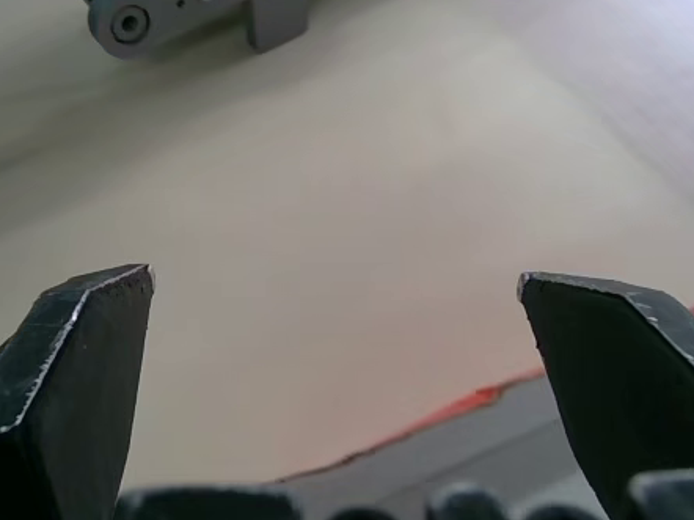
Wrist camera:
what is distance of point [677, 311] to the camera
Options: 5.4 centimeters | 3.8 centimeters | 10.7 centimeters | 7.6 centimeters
7.6 centimeters

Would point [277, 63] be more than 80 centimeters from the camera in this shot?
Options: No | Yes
No

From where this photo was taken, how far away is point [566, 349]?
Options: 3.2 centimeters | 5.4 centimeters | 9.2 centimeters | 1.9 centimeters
9.2 centimeters

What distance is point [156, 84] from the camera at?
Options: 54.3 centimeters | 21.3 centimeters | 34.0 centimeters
34.0 centimeters

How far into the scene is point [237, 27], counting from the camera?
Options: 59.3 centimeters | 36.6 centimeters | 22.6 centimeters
36.6 centimeters

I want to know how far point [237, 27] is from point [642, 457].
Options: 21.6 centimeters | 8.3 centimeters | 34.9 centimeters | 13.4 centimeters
34.9 centimeters

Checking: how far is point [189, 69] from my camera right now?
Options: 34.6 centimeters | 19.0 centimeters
34.6 centimeters

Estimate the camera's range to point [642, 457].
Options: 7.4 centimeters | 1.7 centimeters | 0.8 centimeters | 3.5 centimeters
7.4 centimeters

